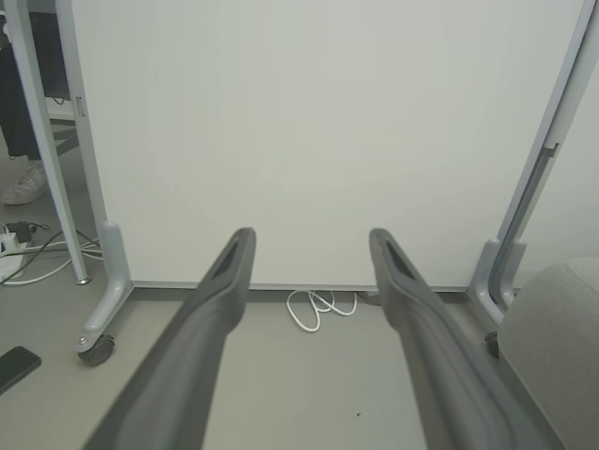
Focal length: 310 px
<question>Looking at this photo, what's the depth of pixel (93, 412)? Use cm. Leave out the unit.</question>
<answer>58.8</answer>
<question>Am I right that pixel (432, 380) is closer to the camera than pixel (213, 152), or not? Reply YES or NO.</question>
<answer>YES.</answer>
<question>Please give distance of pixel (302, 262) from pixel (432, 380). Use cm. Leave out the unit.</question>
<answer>74.0</answer>
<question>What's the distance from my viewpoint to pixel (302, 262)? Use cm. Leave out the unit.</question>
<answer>79.6</answer>
